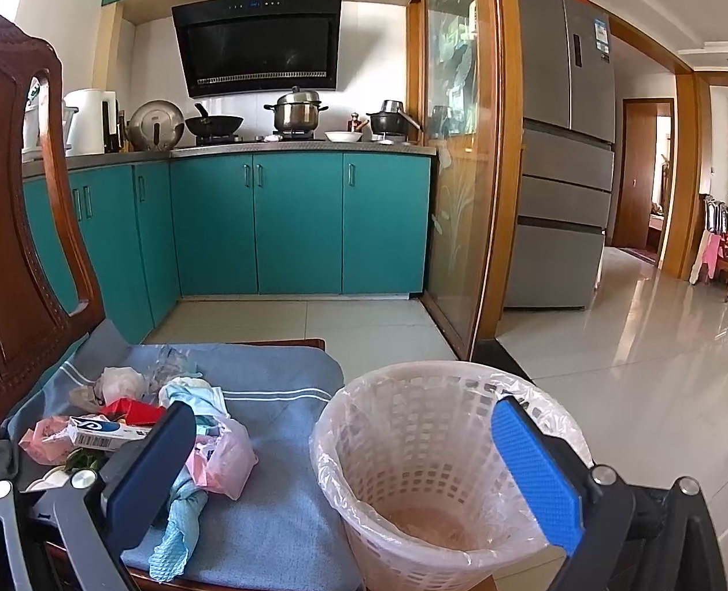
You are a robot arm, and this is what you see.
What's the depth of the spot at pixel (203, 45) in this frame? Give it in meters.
The depth of the spot at pixel (203, 45) is 1.432 meters.

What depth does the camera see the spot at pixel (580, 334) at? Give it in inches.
Looking through the camera, the spot at pixel (580, 334) is about 62.0 inches away.

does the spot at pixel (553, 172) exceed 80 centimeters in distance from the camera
yes

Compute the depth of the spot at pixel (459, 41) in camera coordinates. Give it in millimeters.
Seen from the camera, the spot at pixel (459, 41) lies at a depth of 1181 millimeters.

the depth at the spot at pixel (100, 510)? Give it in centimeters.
The distance from the camera to the spot at pixel (100, 510) is 5.5 centimeters.

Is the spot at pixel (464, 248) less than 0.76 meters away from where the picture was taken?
no

